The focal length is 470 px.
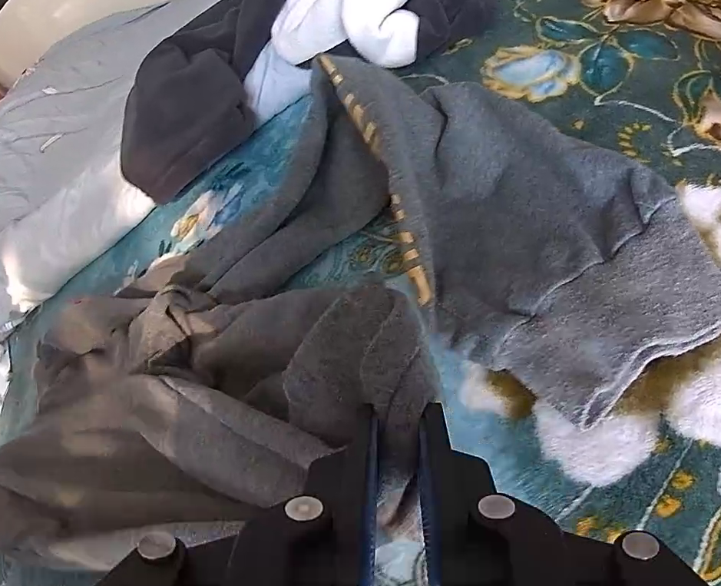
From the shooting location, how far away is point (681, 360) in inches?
6.24

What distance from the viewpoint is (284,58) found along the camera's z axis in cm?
40.8

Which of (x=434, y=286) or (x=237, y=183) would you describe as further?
(x=237, y=183)

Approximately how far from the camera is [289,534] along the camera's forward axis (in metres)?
0.07

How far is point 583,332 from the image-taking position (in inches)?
6.74

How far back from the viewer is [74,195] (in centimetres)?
52.9

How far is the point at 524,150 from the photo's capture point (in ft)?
0.76

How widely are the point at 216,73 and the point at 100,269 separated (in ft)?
0.92

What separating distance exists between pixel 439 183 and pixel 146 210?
1.238 feet

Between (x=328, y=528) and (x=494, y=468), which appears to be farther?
(x=494, y=468)

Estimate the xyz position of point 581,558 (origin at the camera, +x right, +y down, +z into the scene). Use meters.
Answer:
(0.037, 0.046, 0.065)

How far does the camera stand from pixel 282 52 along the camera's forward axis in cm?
40.5

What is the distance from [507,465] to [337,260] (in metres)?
0.17

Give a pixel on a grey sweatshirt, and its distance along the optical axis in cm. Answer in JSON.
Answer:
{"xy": [516, 213], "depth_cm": 22.1}

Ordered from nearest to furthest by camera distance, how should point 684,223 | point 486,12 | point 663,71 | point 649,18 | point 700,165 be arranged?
point 684,223, point 700,165, point 663,71, point 649,18, point 486,12

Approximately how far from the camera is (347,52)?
0.39 m

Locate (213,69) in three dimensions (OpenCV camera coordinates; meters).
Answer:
(-0.142, -0.212, 0.398)

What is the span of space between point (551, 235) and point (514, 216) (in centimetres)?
2.5
